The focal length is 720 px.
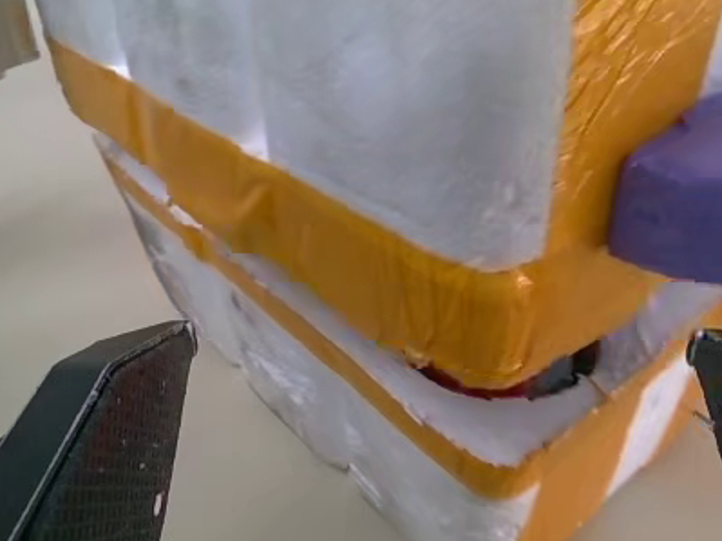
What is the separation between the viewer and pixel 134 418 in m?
0.079

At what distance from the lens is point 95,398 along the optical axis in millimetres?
72

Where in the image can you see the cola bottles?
[558, 379]

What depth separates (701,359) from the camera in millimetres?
100

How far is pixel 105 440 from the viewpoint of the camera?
0.071 metres

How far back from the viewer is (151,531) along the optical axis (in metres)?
0.081

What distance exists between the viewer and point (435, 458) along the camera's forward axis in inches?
8.08

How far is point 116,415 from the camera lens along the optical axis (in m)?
0.074
